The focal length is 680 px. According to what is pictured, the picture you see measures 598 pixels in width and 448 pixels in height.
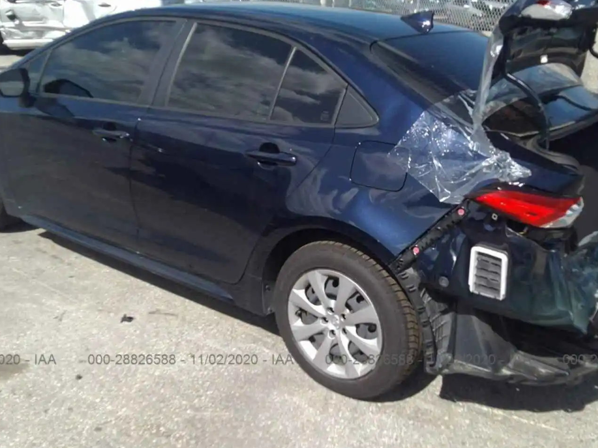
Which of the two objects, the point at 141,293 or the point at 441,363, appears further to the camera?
the point at 141,293

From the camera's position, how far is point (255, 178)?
10.4ft

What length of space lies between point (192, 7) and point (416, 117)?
1.58 metres

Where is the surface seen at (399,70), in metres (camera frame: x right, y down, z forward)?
(0.45, -0.68, 2.99)

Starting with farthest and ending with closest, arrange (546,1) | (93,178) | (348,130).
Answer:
(93,178) > (348,130) > (546,1)

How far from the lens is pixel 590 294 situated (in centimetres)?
270

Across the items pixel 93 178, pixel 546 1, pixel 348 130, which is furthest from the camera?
pixel 93 178

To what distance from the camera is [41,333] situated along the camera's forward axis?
3.64 m

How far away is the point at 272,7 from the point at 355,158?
124cm

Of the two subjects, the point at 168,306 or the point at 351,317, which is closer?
the point at 351,317

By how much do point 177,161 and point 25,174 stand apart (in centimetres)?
142

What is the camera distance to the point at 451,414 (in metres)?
3.10

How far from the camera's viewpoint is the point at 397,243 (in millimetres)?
2729

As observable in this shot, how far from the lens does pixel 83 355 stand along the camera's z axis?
3464 millimetres

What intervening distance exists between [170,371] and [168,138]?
45.6 inches

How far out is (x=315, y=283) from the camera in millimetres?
3090

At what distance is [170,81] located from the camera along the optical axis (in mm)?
3581

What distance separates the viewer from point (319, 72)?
10.2 ft

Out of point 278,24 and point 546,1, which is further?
point 278,24

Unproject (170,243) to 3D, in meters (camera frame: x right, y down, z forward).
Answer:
(-0.68, 0.10, 3.62)

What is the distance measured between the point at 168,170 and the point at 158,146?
0.14 m

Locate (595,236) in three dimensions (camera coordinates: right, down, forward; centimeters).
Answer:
(132, 6, 300)

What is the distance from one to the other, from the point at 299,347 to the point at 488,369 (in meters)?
0.92
